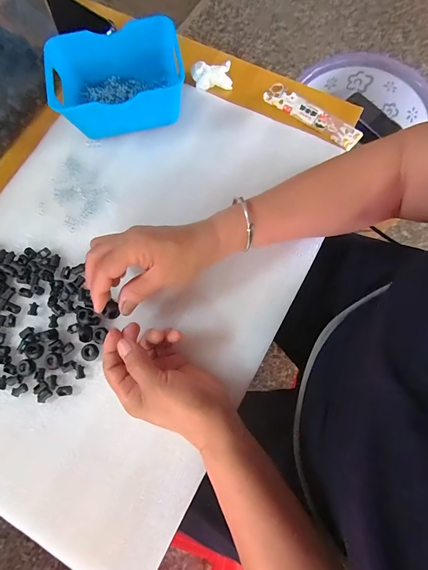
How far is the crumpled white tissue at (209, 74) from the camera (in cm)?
43.1
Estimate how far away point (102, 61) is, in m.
0.350
